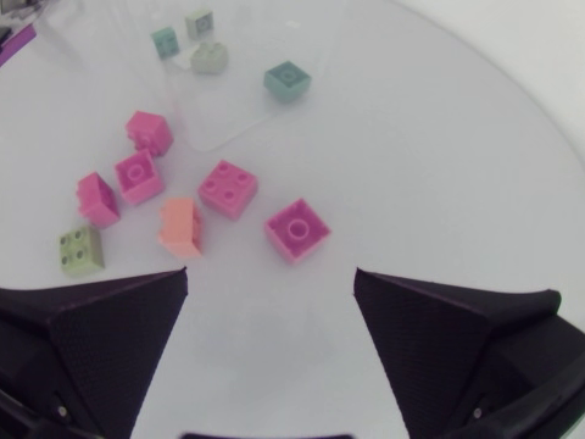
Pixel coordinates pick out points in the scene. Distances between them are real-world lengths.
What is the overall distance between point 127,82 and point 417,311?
0.339 metres

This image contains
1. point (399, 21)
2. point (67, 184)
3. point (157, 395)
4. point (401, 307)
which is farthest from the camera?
point (399, 21)

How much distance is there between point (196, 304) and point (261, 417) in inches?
3.51

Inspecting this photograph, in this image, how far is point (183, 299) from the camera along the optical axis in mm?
97

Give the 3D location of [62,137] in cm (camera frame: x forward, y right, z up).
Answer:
(21.5, -24.9, 8.7)

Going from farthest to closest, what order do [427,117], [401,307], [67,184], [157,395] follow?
[427,117] > [67,184] > [157,395] > [401,307]

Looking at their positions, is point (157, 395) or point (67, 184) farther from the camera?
point (67, 184)

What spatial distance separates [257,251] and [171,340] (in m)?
0.087

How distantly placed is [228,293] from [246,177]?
8.0 cm

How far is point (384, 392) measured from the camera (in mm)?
158

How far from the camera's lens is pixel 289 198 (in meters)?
0.208

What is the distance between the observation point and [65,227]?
0.180 meters

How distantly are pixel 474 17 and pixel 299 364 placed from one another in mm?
572

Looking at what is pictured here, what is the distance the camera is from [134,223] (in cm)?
18.9

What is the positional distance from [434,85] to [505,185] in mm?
148

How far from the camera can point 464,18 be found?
32.9 centimetres

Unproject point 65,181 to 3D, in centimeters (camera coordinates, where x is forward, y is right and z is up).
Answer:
(19.6, -21.5, 3.4)

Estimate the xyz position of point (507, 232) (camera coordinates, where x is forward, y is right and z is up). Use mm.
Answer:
(214, 214, -16)

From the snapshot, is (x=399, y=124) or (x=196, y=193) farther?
(x=399, y=124)

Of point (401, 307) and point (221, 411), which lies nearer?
point (401, 307)

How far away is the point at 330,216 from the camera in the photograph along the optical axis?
0.205 m

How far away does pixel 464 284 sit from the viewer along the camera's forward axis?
0.191 m

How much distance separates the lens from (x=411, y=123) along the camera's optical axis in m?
0.251
